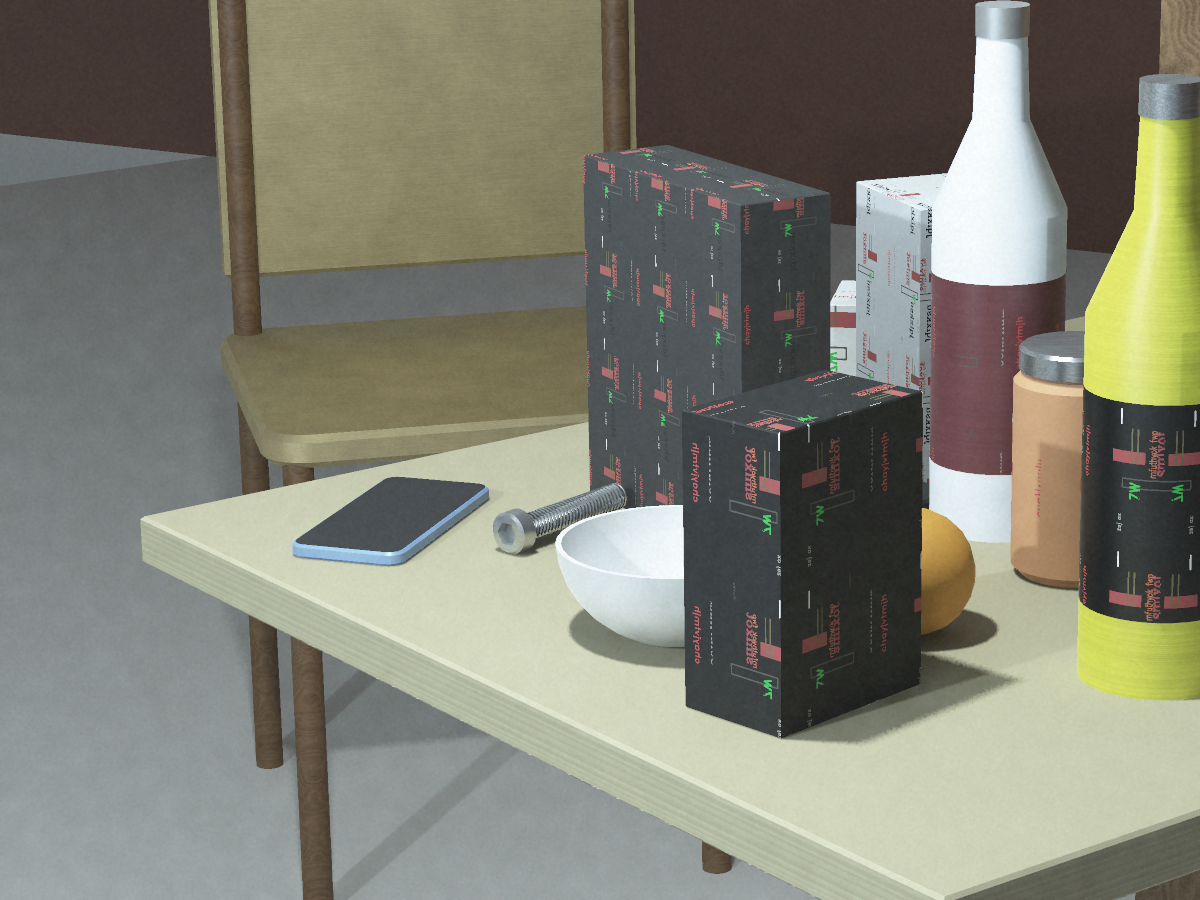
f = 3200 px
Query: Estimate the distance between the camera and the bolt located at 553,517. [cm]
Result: ~183 centimeters
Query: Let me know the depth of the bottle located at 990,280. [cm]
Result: ~178 centimeters
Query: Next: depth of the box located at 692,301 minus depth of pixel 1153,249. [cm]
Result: ~26 centimeters
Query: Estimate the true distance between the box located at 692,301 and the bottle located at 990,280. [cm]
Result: ~17 centimeters
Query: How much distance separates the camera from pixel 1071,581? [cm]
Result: ~173 centimeters
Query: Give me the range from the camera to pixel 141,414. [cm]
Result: ~465 centimeters
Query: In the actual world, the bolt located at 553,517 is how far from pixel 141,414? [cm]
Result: ~290 centimeters
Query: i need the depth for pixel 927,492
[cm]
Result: ~189 centimeters
